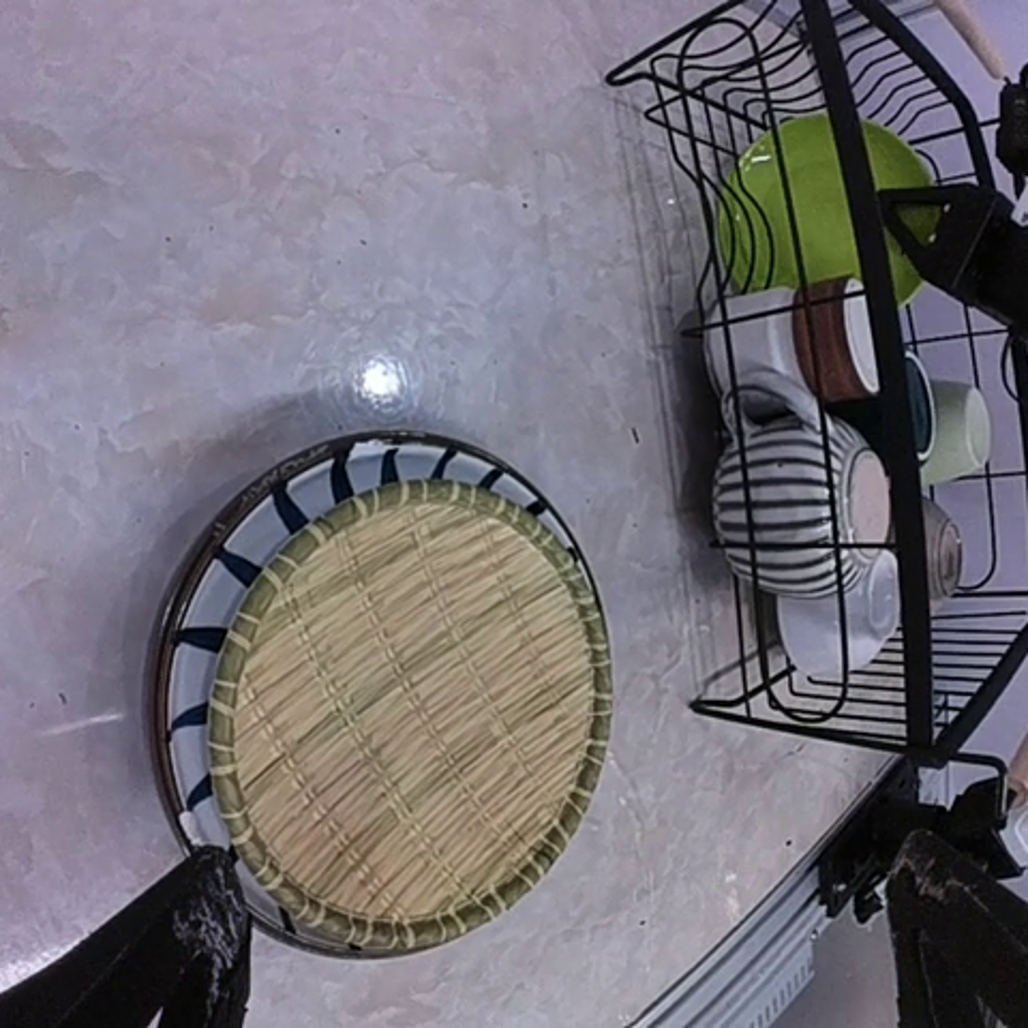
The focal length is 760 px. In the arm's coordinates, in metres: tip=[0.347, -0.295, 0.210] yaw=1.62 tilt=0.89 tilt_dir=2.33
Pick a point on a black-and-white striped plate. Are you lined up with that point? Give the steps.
Black-and-white striped plate: at (330, 472)
Where the gripper would land, going straight down: (210, 721)
Gap right in the image: about 0.048 m
Gap up in the image: about 0.081 m
Image right, in the arm's axes = (cos(yaw), sin(yaw)) = (cos(1.62), sin(1.62)) = (-0.049, 0.999)
Image up, in the arm's axes = (-sin(yaw), cos(yaw)) = (-0.999, -0.049)
Move = gap right * image right + gap up * image up = 0.048 * (-0.049, 0.999) + 0.081 * (-0.999, -0.049) = (-0.083, 0.044) m
New position = tip + move = (0.347, -0.295) + (-0.083, 0.044) = (0.264, -0.251) m
Length of the move = sqrt((-0.083)^2 + 0.044^2) = 0.094 m
Lined up (within 0.02 m)? 0.094 >= 0.02, so no
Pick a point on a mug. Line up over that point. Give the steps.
Mug: at (812, 555)
Where the gripper would land, going straight down: (210, 721)
Gap right in the image: about 0.278 m
Gap up in the image: about 0.050 m
Image right, in the arm's axes = (cos(yaw), sin(yaw)) = (cos(1.62), sin(1.62)) = (-0.049, 0.999)
Image up, in the arm's axes = (-sin(yaw), cos(yaw)) = (-0.999, -0.049)
Move = gap right * image right + gap up * image up = 0.278 * (-0.049, 0.999) + 0.050 * (-0.999, -0.049) = (-0.064, 0.275) m
New position = tip + move = (0.347, -0.295) + (-0.064, 0.275) = (0.283, -0.020) m
Length of the move = sqrt((-0.064)^2 + 0.275^2) = 0.282 m
Already lined up (within 0.02 m)? 0.282 >= 0.02, so no
